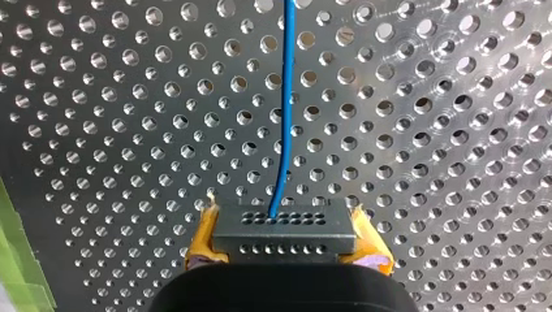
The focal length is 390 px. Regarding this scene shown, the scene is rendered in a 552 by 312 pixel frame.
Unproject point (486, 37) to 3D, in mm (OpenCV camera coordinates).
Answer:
(103, -64, 194)

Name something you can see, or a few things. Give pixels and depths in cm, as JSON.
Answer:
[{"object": "connector", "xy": [284, 233], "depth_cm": 11.2}]

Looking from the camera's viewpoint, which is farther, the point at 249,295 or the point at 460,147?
the point at 460,147

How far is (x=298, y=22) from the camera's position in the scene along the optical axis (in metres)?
0.20

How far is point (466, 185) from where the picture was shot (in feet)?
0.76

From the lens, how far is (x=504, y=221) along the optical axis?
240 millimetres

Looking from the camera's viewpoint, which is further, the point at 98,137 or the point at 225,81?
the point at 98,137

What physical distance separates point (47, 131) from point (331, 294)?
24.5 centimetres

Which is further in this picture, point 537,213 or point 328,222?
point 537,213

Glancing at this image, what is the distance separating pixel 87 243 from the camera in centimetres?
29.6

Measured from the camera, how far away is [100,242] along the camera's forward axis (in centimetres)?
29.4

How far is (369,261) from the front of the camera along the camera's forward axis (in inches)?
4.42

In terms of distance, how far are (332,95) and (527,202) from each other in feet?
0.43

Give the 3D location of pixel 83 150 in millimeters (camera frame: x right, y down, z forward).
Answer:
(-127, -11, 257)

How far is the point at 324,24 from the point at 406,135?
0.254 ft

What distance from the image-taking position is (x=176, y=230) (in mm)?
280

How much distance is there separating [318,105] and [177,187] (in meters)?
0.11

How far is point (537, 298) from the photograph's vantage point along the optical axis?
0.27m
